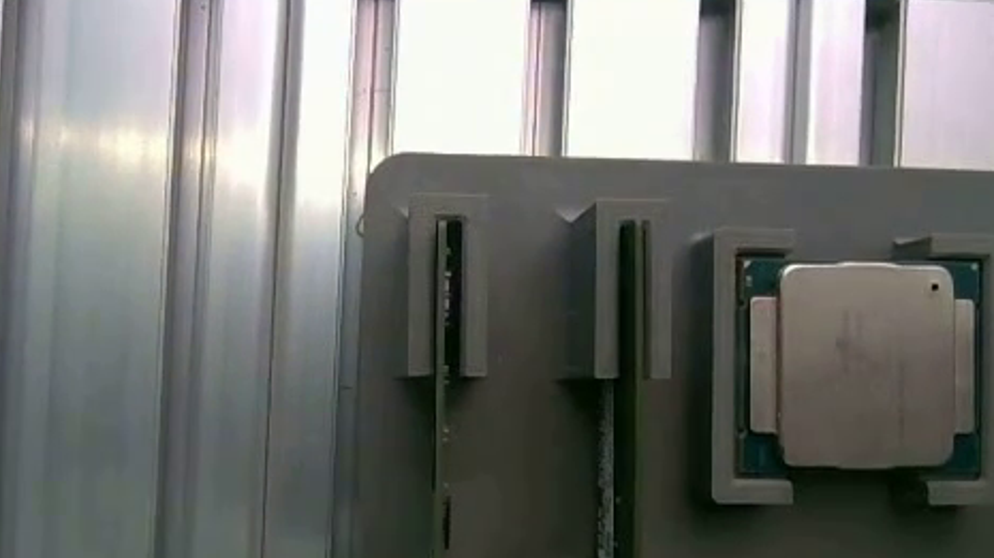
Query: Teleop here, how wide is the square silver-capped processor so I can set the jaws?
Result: 38 millimeters.
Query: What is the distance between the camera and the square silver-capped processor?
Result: 174 millimeters.
